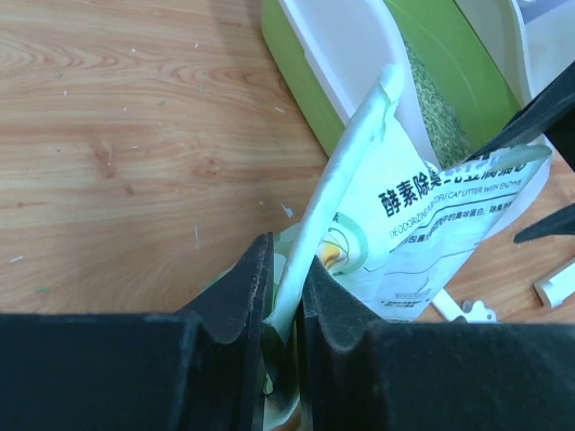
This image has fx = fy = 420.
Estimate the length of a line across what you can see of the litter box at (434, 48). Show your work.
True size: about 29.2 cm
Edge pixels: (270, 48), (526, 48)
Size in pixels = 526 - 270 = 256 px
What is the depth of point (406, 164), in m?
0.196
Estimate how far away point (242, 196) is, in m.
0.388
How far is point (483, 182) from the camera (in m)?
0.229
